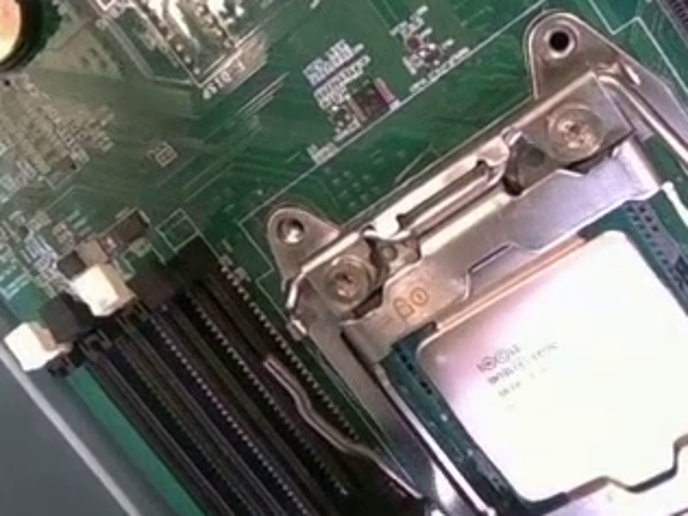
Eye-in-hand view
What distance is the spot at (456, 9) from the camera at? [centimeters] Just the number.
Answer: 13.9
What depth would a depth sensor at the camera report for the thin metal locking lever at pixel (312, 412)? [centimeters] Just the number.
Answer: 16.7
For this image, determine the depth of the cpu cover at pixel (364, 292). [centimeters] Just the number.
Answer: 15.1
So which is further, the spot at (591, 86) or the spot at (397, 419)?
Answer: spot at (397, 419)
